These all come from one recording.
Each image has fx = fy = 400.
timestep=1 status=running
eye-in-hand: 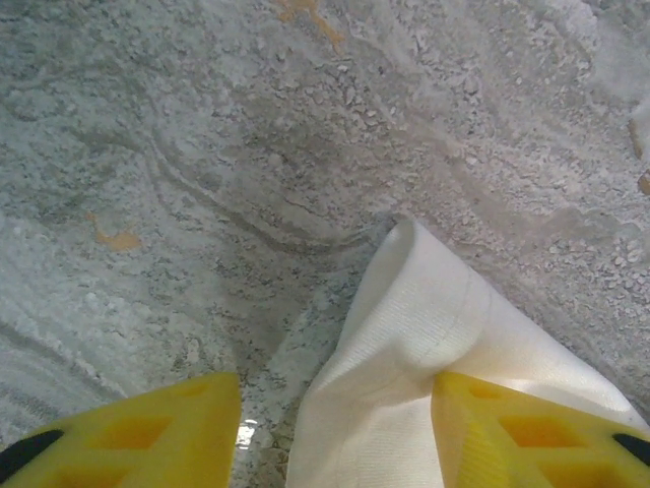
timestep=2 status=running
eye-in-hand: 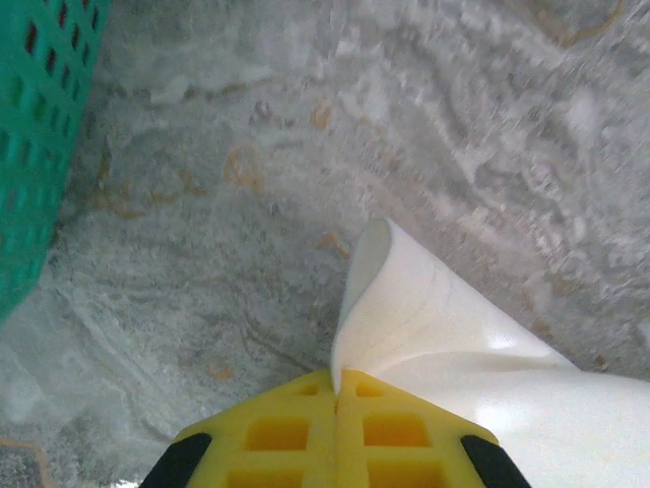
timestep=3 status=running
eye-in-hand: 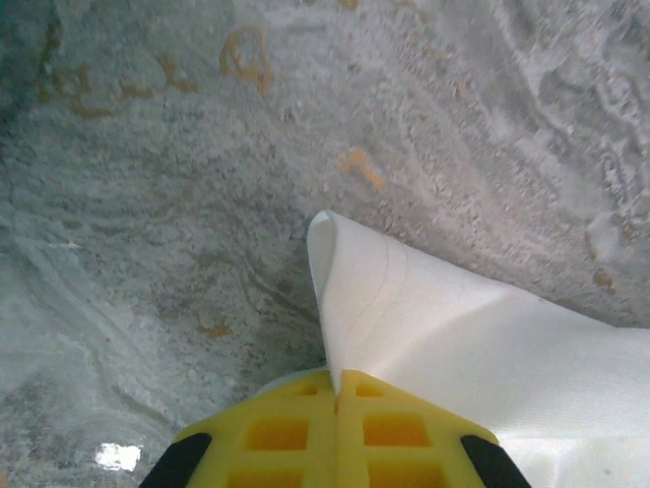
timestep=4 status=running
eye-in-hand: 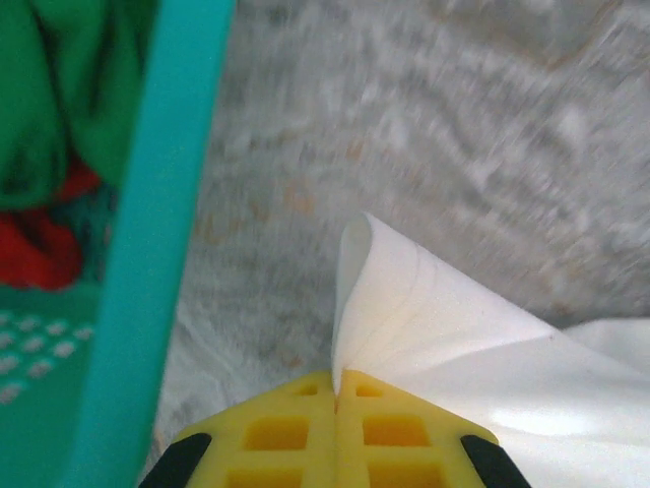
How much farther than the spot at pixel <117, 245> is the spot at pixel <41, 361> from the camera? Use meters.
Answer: 0.052
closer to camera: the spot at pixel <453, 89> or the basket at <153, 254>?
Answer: basket at <153, 254>
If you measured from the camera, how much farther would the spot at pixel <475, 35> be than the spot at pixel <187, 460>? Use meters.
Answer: 0.135
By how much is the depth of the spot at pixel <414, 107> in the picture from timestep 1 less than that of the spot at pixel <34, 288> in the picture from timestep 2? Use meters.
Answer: 0.043
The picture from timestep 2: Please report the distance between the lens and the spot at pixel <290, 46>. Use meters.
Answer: 0.143
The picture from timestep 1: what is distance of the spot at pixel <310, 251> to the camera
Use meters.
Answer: 0.092
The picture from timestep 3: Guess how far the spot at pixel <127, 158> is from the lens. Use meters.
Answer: 0.103
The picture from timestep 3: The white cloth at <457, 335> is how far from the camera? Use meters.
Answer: 0.127
